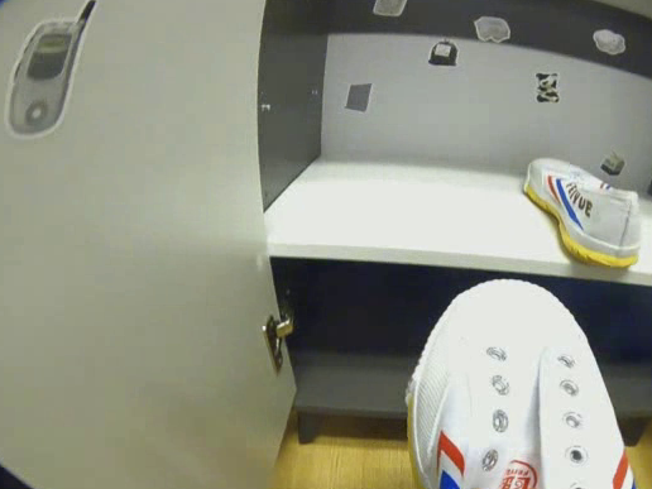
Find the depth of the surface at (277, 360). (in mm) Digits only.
384
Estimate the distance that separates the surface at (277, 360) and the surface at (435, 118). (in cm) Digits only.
38.9
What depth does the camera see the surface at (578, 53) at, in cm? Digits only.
40.7
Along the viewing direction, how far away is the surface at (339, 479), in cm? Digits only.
41.5
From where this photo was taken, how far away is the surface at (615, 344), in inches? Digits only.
16.6
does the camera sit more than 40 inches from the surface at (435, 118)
no
